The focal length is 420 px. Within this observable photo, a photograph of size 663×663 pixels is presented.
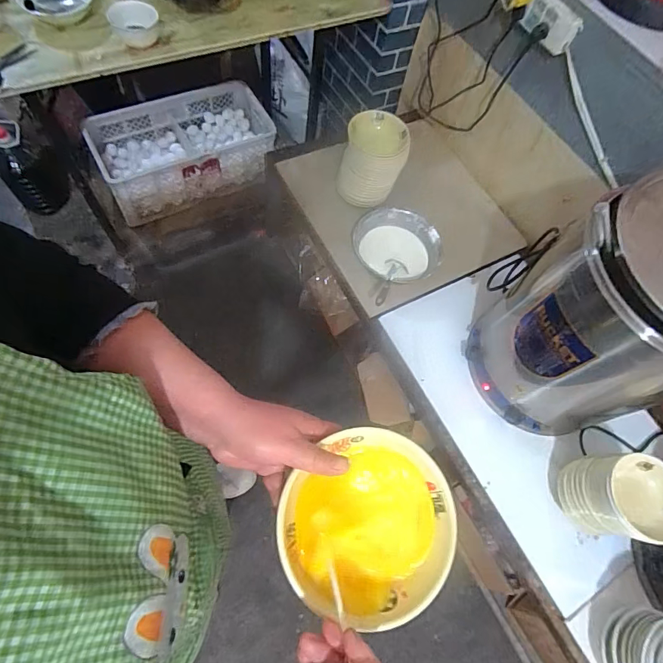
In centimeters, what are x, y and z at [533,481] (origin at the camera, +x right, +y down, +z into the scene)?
(49.3, 36.5, 102.5)

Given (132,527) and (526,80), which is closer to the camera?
(132,527)

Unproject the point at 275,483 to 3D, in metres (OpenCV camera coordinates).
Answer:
(-0.054, 0.145, 0.401)

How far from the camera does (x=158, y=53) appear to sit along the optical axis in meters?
1.04

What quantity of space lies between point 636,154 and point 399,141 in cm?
55.9

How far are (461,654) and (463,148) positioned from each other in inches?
60.49

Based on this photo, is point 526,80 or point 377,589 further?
point 526,80

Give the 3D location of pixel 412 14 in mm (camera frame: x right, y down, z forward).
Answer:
(249, -968, 1287)

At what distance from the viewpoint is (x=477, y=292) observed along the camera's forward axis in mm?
1222

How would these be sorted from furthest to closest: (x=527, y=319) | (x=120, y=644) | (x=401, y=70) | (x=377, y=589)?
1. (x=401, y=70)
2. (x=527, y=319)
3. (x=377, y=589)
4. (x=120, y=644)

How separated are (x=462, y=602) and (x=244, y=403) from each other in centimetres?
123.7

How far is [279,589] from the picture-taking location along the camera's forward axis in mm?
1229

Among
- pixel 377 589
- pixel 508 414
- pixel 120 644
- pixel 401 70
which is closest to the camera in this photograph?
pixel 120 644

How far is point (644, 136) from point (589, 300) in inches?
18.57

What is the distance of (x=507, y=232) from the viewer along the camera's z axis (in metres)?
1.34

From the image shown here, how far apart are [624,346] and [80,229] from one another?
174.1 centimetres

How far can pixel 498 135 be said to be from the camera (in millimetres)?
1248

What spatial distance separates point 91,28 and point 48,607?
49.51 inches

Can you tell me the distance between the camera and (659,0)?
3.054 ft

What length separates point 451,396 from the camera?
111.0 centimetres

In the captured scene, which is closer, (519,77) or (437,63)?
(519,77)

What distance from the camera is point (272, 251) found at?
5.460 feet

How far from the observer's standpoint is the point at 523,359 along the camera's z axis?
90.0cm
